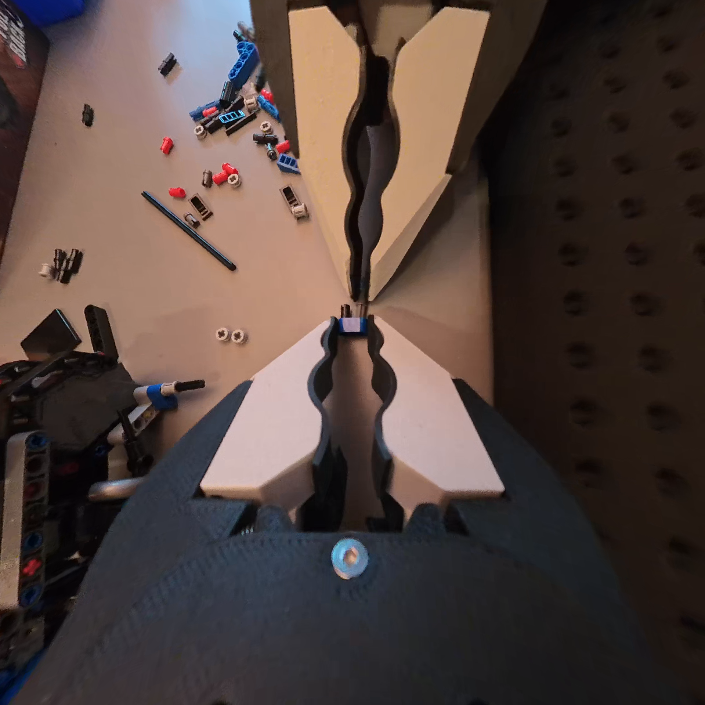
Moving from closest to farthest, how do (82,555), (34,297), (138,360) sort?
(82,555) < (138,360) < (34,297)

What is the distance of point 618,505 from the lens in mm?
102

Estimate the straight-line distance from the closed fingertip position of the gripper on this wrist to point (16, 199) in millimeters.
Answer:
290

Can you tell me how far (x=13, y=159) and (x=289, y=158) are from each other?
231 millimetres

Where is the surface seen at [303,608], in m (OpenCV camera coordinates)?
(-0.007, 0.038, 0.044)

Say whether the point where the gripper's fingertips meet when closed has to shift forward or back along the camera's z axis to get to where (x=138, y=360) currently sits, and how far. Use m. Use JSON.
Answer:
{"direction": "forward", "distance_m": 0.025}

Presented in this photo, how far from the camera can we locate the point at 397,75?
0.10m

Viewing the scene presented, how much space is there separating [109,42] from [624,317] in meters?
0.42

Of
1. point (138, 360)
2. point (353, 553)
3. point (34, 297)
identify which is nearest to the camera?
point (353, 553)

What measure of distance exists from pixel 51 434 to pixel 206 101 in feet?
0.77

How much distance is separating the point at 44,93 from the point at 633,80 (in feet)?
1.38

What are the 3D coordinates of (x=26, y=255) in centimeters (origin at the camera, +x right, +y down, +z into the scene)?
(-23.5, -7.0, 21.3)

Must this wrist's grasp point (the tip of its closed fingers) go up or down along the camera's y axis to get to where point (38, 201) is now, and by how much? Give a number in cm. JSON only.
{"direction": "up", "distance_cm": 9.9}

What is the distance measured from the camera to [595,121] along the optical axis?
0.446 ft

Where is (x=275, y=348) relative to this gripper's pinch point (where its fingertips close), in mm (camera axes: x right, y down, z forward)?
(-43, 13, 11)

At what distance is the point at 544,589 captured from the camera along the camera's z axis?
0.05m

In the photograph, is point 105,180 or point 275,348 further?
point 105,180

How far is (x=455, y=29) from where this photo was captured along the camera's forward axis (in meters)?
0.09

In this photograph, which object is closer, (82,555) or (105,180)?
(82,555)

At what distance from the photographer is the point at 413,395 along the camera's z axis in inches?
3.48

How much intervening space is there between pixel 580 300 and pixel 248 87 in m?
0.25

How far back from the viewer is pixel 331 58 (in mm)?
100

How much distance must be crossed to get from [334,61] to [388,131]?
0.09 m

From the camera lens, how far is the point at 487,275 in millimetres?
149

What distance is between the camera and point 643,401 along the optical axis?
10.8 centimetres

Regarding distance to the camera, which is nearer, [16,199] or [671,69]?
[671,69]

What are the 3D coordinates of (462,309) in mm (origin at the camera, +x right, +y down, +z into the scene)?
(55, -21, 148)
